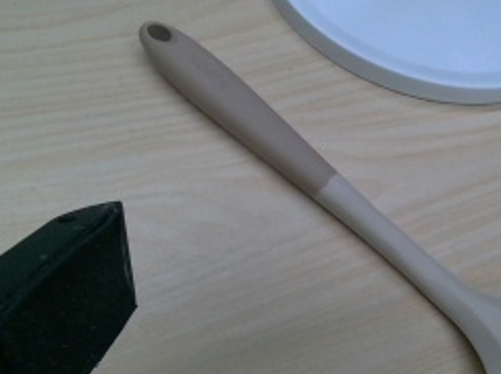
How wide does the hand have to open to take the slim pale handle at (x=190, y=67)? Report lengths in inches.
0.8 inches
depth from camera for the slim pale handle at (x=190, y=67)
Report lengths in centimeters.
20.2 centimeters
